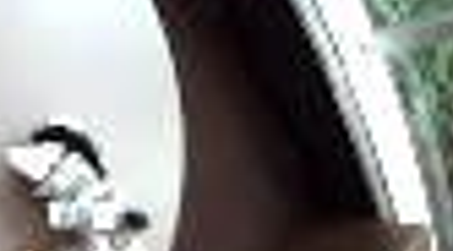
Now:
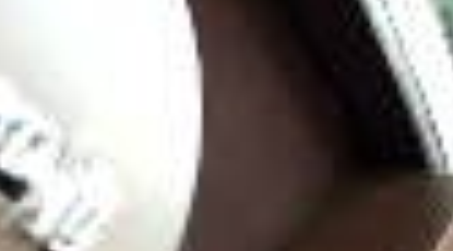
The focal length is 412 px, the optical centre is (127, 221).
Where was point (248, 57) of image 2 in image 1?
[215, 108]
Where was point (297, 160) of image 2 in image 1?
[255, 206]
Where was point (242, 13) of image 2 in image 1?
[212, 67]
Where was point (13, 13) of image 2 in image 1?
[27, 73]
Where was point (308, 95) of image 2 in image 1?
[268, 145]
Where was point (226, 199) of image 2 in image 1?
[189, 240]
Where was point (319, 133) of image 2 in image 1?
[276, 181]
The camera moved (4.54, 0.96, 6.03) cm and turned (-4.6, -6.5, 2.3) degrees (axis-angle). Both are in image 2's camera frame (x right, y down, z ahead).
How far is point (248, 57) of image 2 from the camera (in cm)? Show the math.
In image 1: (215, 108)
Lens distortion: too large to triangulate
Estimated depth ≈ 109.1 cm
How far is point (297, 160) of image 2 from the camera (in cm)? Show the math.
In image 1: (255, 206)
Lens distortion: too large to triangulate
Estimated depth ≈ 117.1 cm
